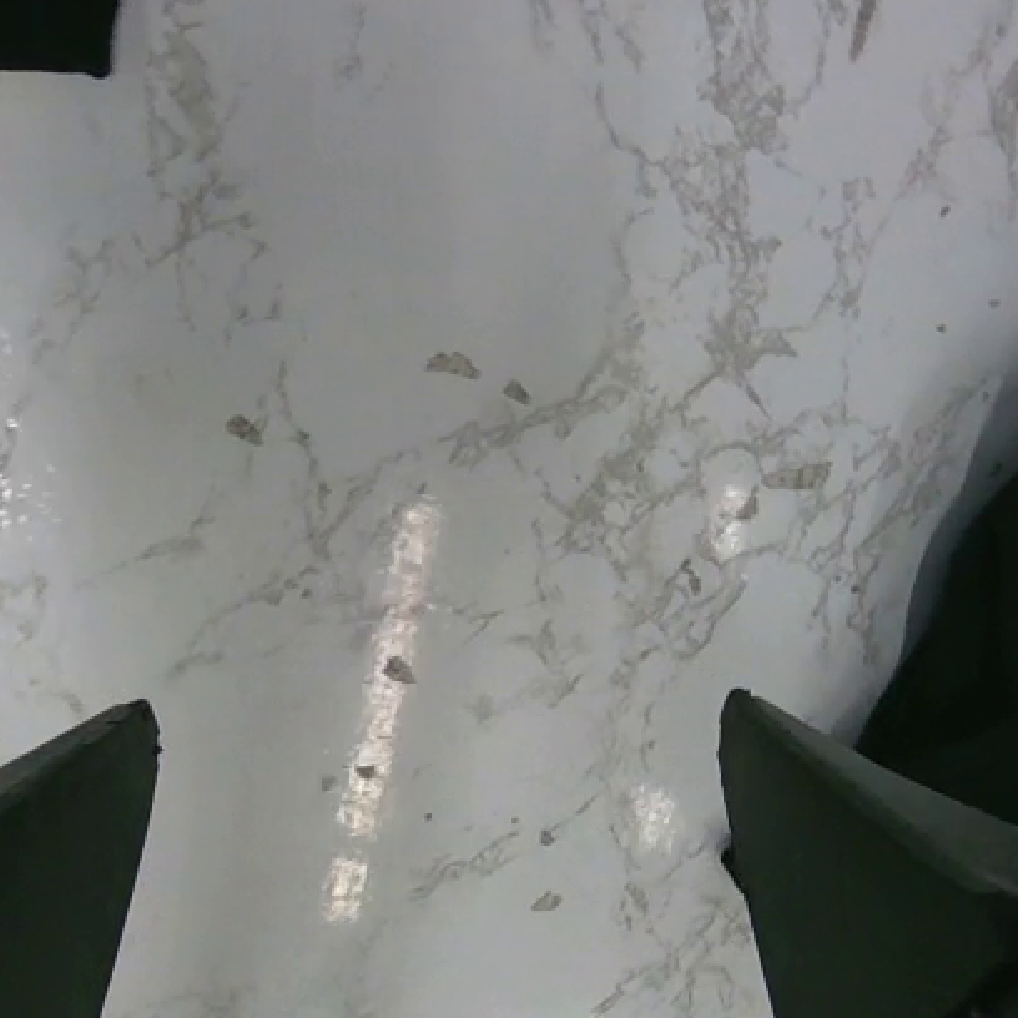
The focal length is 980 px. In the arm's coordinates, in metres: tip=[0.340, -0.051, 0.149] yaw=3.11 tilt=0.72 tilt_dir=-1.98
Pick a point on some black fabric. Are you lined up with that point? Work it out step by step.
Black fabric: at (58, 33)
Spot straight below the gripper: (290, 561)
Error right in the image ≈ -0.050 m
Error up in the image ≈ 0.115 m
Image right, in the arm's axes = (cos(yaw), sin(yaw)) = (cos(3.11), sin(3.11)) = (-1.000, 0.032)
Image up, in the arm's axes = (-sin(yaw), cos(yaw)) = (-0.032, -1.000)
Move = error right · image right + error up · image up = -0.050 · (-1.000, 0.032) + 0.115 · (-0.032, -1.000) = (0.046, -0.117) m
New position = tip + move = (0.340, -0.051) + (0.046, -0.117) = (0.386, -0.168) m
Distance to move = √(0.046² + (-0.117)²) = 0.126 m
Lined up (within 0.02 m)? 0.126 ≥ 0.02, so no
